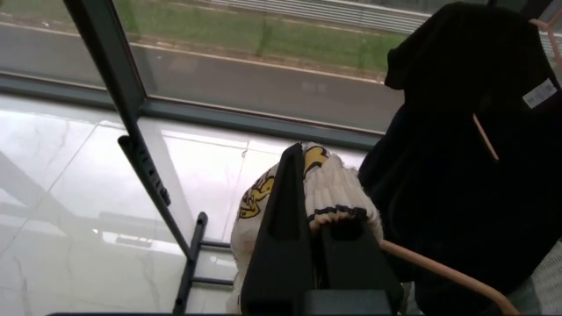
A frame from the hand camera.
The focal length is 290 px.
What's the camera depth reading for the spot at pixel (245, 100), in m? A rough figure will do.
1.4 metres

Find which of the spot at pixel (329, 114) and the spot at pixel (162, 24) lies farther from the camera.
The spot at pixel (329, 114)

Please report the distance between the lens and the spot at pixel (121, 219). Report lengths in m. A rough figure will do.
1.2 metres

